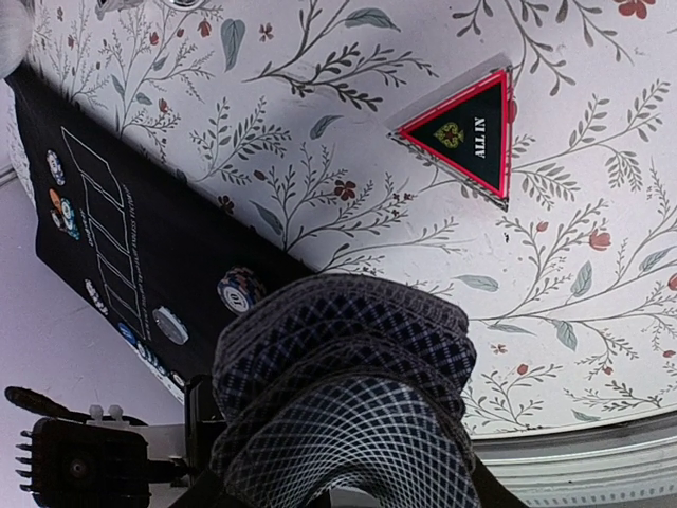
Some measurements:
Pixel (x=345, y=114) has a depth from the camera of 0.180 meters.
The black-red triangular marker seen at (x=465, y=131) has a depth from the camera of 0.153 meters.
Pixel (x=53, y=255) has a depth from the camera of 0.566 meters.
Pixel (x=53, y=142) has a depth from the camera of 0.349 meters.
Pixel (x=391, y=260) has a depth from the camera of 0.218 meters.
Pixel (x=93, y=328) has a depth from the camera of 0.647 meters.
